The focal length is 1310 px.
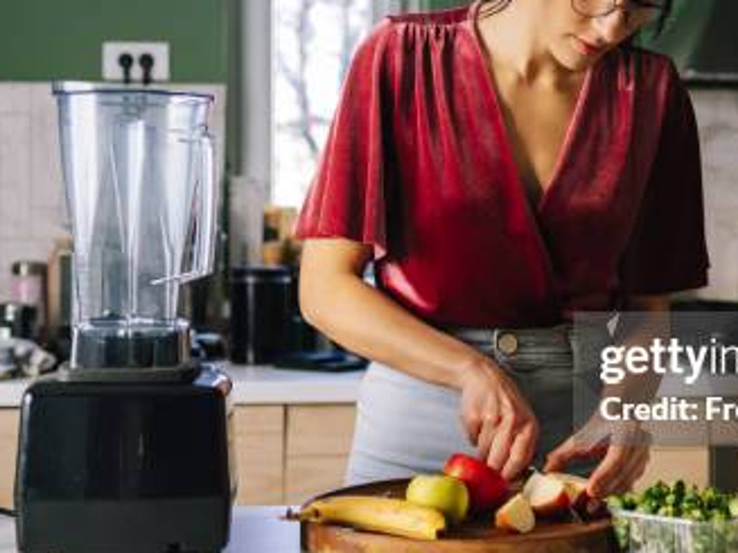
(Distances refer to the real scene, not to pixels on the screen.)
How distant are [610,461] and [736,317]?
67.4 inches

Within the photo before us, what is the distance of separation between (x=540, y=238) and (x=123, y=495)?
0.62 meters

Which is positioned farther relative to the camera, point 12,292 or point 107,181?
point 12,292

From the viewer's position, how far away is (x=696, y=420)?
2.83 meters

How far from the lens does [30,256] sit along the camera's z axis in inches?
129

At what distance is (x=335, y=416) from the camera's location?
2.74 meters

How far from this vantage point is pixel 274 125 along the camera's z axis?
11.4 ft

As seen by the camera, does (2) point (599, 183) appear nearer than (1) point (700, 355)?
Yes

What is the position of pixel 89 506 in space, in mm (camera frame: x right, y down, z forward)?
(-281, 231, 1349)

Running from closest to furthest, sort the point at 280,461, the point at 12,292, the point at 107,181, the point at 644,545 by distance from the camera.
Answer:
the point at 644,545
the point at 107,181
the point at 280,461
the point at 12,292

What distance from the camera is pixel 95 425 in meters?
1.35

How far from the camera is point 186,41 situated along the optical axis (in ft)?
10.9

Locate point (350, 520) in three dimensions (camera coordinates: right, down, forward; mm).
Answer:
(-18, 254, 1381)

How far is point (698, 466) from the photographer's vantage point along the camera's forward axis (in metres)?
2.78

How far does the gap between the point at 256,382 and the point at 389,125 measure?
115 centimetres

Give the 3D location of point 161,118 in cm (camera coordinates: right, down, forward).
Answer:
(-26, -19, 163)

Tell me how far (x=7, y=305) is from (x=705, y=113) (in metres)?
1.79

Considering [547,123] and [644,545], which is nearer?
[644,545]

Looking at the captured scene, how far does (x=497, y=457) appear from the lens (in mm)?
1452

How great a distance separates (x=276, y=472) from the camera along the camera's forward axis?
2.75m

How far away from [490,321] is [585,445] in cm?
20

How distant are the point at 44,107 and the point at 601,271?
1959 millimetres

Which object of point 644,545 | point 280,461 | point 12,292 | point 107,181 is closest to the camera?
point 644,545
